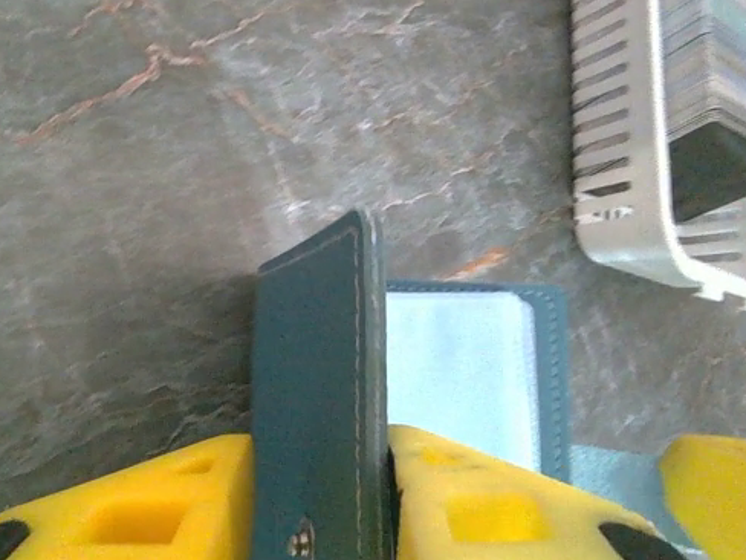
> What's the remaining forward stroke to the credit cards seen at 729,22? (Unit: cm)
16.5 cm.
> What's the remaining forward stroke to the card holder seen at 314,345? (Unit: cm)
1.7 cm.
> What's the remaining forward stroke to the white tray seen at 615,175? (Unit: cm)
14.4 cm.
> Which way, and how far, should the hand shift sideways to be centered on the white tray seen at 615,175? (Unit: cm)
Right by 11.1 cm.
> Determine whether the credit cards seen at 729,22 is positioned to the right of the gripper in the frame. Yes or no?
Yes.
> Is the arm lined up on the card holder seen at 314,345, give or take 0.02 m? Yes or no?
Yes.
